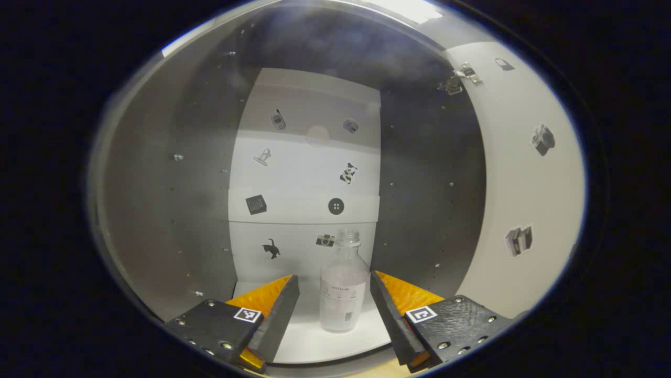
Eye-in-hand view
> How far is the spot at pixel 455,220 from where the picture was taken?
Its depth is about 22.1 centimetres.
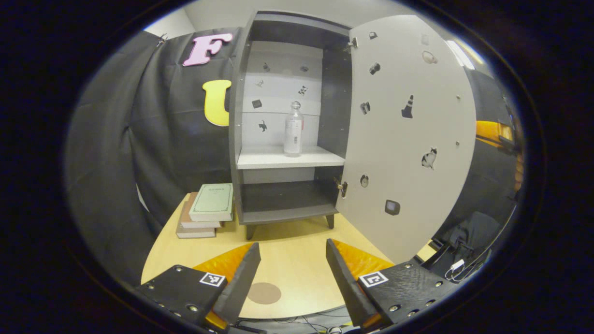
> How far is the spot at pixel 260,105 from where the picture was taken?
Its depth is about 63.0 centimetres.
